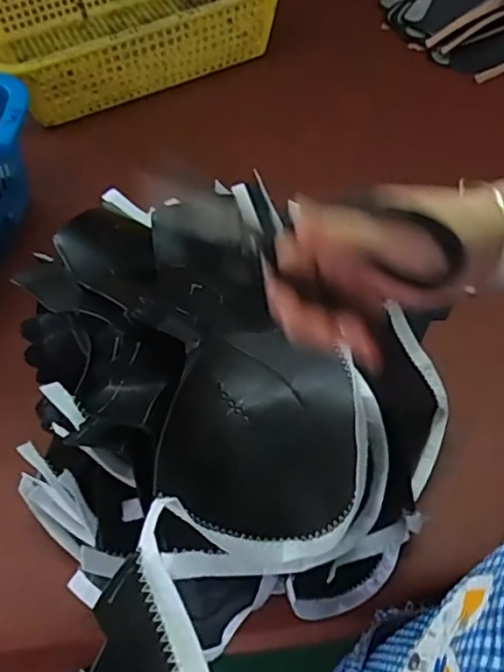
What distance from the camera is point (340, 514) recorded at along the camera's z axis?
43.0 cm

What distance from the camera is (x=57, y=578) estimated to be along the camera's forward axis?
0.583m

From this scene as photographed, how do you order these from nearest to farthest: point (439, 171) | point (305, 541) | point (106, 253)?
point (305, 541)
point (106, 253)
point (439, 171)

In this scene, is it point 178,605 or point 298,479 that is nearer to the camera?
point 178,605

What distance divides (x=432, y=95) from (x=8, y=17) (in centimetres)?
82.4

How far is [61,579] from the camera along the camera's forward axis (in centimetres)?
58.2

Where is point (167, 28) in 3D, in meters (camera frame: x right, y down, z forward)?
(-0.133, -0.487, 0.957)

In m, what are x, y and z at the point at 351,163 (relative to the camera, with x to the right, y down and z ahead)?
(0.196, -0.340, 1.211)

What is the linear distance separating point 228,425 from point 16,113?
1.717ft

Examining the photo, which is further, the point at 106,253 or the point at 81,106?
the point at 81,106

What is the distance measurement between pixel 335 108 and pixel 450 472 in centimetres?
76.3

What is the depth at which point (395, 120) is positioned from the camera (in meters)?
1.150

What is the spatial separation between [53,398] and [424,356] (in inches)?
14.16

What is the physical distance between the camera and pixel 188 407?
0.456m

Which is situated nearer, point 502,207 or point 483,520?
point 502,207

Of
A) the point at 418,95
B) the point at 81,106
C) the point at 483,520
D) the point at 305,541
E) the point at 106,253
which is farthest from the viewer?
the point at 418,95

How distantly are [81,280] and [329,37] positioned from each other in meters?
0.794

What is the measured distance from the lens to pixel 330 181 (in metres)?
1.202

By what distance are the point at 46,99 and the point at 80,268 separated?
21.58 inches

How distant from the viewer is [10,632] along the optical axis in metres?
0.570

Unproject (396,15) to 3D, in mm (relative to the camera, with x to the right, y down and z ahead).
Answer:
(273, -606, 1159)

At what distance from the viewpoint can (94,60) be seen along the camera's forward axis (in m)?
0.935

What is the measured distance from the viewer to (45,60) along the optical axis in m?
0.895
